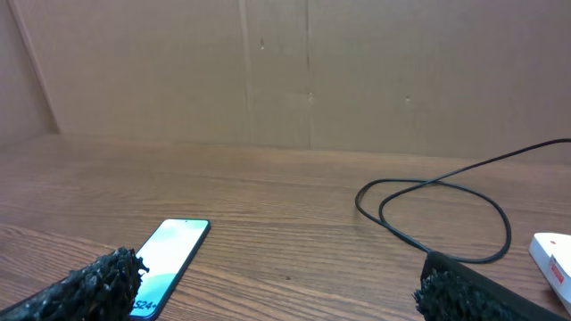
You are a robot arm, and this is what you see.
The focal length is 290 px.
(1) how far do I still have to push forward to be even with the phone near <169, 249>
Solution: About 217 millimetres.
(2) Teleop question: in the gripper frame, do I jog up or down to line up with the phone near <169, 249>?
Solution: Down.
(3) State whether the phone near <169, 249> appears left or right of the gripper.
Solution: Left.
